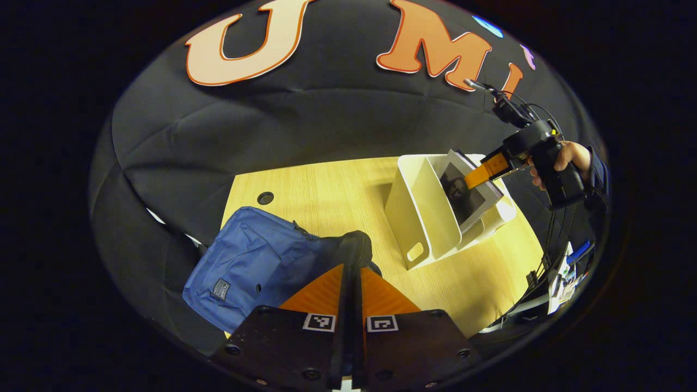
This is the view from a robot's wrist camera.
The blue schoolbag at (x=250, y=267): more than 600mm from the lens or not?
no
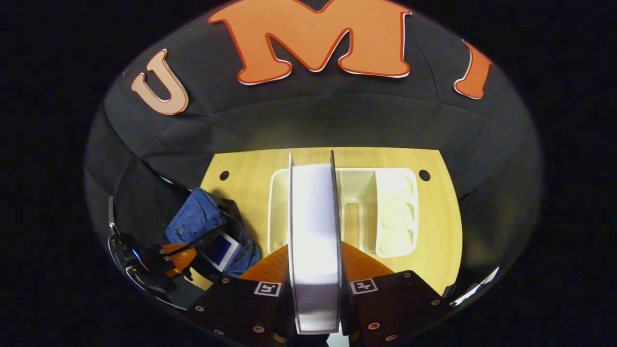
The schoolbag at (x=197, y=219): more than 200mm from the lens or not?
yes
